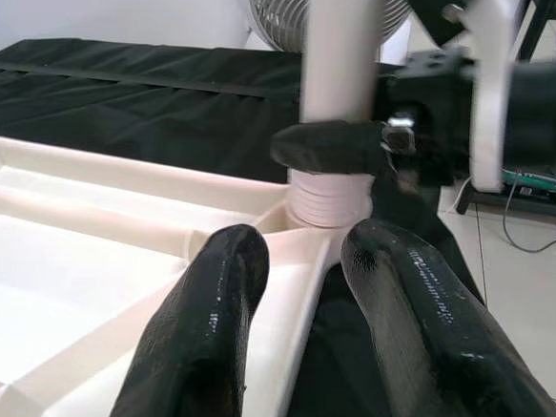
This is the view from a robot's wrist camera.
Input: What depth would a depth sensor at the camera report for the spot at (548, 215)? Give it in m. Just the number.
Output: 1.017
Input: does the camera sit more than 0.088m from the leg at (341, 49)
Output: Yep.
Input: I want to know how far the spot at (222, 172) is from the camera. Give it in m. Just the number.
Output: 0.311
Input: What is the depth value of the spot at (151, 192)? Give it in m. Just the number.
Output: 0.283
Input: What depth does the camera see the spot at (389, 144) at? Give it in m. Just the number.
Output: 0.170
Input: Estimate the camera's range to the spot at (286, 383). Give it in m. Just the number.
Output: 0.177
